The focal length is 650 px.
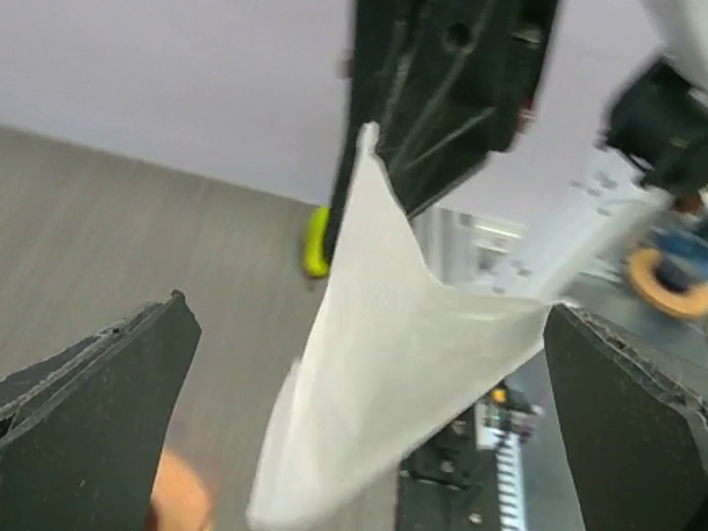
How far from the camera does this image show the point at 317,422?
182 millimetres

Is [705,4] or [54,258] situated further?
[54,258]

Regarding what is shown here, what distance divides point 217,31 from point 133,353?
2.282 ft

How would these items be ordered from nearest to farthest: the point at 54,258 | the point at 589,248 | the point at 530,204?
1. the point at 589,248
2. the point at 54,258
3. the point at 530,204

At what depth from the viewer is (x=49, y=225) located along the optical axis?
0.75 m

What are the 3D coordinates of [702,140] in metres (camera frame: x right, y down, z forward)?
(0.254, -0.091, 0.452)

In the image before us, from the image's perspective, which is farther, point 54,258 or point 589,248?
point 54,258

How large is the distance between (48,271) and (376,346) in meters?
0.62

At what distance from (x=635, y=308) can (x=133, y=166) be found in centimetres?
70.0

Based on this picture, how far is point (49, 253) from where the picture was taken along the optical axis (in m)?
0.72

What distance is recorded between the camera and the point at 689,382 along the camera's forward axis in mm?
94

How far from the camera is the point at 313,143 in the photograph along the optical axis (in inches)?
32.59

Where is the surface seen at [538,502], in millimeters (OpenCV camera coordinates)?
(186, 238, 649)

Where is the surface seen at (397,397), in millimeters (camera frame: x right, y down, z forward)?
(13, 38, 186)

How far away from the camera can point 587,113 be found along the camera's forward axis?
0.79m

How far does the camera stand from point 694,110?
459 millimetres

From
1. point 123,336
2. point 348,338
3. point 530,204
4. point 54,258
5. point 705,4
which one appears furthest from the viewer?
point 530,204

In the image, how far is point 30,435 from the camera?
85 mm

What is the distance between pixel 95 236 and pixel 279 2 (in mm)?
339

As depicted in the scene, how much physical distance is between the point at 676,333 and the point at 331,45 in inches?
23.29

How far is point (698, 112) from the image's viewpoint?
0.46m

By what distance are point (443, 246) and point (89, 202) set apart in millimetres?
452

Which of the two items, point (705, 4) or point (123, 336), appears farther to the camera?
point (705, 4)
